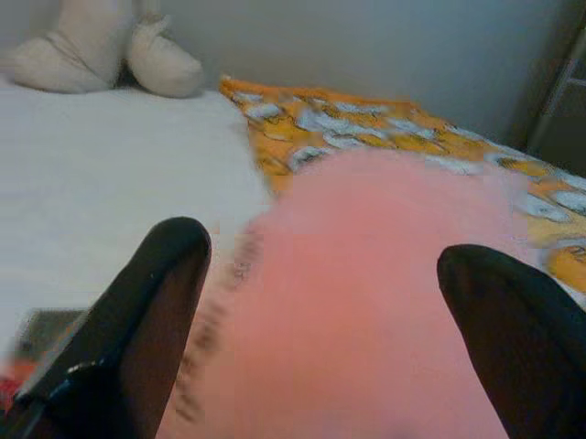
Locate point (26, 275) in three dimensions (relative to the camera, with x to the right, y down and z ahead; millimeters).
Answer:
(-261, 53, 358)

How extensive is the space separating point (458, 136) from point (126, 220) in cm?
95.4

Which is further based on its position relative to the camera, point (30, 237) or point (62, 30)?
point (62, 30)

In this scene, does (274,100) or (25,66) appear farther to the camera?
(274,100)

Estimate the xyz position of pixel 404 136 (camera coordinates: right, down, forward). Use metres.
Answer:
(0.291, -0.225, 0.989)

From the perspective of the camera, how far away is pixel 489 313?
8.1 centimetres

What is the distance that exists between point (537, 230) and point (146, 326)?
0.677m

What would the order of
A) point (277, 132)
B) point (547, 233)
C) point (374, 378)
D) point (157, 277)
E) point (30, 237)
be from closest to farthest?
point (157, 277) < point (374, 378) < point (30, 237) < point (547, 233) < point (277, 132)

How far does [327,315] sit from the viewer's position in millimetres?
193

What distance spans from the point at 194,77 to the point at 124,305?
3.528 feet

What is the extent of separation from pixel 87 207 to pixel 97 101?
1.766ft

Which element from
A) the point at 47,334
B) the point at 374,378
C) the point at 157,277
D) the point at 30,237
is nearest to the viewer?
the point at 157,277

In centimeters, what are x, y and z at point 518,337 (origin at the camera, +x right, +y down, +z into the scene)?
(4.3, 2.3, 7.1)

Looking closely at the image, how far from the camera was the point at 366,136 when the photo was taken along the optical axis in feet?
3.069

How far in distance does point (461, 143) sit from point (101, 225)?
91.6cm

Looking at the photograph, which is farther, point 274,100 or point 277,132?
point 274,100

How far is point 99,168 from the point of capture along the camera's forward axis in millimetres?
585

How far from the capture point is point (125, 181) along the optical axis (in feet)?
1.842

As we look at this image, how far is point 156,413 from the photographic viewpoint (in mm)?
72

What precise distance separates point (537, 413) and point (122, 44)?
1.143m

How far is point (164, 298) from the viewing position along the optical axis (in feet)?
0.235

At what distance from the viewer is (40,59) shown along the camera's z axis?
896 millimetres

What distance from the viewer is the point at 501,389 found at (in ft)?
0.254
